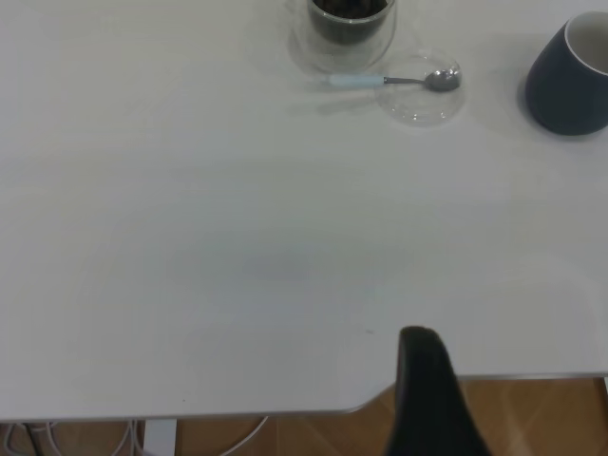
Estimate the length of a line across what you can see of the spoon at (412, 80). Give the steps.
Actual size: about 13.4 cm
Edges: (328, 80), (461, 80)
Apparent size = 461 - 328 = 133 px
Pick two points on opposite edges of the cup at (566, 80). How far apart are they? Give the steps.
Actual size: about 10.8 cm
Edges: (566, 23), (566, 134)
Apparent size = 134 - 23 = 111 px
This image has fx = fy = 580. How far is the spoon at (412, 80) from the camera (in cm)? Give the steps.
Distance = focal length * actual size / apparent size = 580 * 13.4 / 133 = 58.4 cm
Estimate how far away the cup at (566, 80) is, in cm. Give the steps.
Distance = focal length * actual size / apparent size = 580 * 10.8 / 111 = 56.4 cm
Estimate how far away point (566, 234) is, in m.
0.528
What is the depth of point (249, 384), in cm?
45.3
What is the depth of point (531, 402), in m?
1.260
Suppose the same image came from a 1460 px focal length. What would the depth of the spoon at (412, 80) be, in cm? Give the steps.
Distance = focal length * actual size / apparent size = 1460 * 13.4 / 133 = 147.1 cm
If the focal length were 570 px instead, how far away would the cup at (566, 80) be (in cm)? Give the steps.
Distance = focal length * actual size / apparent size = 570 * 10.8 / 111 = 55.5 cm
